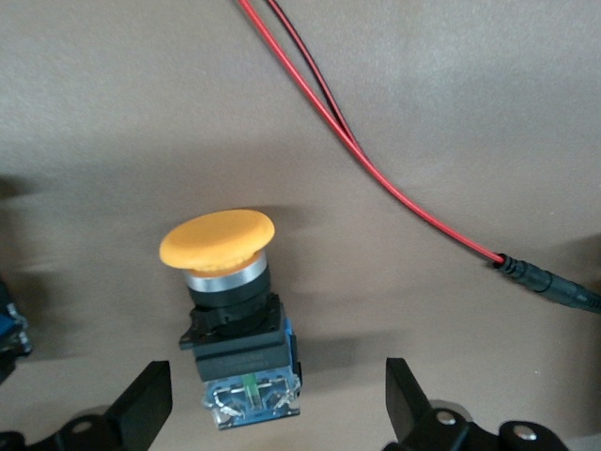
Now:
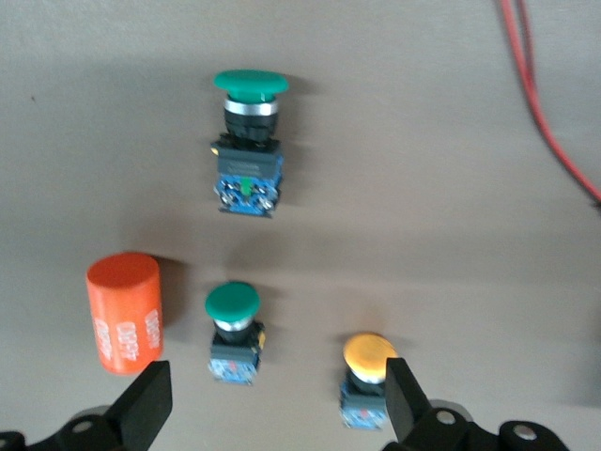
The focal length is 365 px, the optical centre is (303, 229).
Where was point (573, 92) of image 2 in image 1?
[399, 128]
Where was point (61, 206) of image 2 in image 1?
out of view
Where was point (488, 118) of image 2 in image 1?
[297, 184]
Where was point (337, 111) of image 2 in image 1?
[73, 215]
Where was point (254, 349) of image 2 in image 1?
out of view
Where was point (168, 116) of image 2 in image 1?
out of view
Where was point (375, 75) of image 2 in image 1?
[108, 155]
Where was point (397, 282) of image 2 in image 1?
[258, 431]
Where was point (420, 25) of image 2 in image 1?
[146, 74]
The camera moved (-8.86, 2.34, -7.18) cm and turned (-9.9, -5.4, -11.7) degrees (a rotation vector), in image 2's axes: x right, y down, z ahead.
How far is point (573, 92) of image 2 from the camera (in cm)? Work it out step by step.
In image 1: (399, 128)
Lens distortion: small
Without the rotation = (399, 128) rotated by (9.9, 5.4, 11.7) degrees = (471, 80)
Disparity in x = 471 - 573 = -102 px
Pixels from centre = 471 - 303 = 168 px
Depth = (focal length * move right - pixels from centre * move ahead) / disparity = (365 * (-8.86) - 168 * (-7.18)) / (-102) = (-3233.9 - (-1206.24)) / (-102) = -2027.66 / (-102) = 19.9 cm
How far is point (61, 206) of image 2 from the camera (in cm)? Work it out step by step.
In image 1: out of view, so can't triangulate
Depth ≈ 25.7 cm
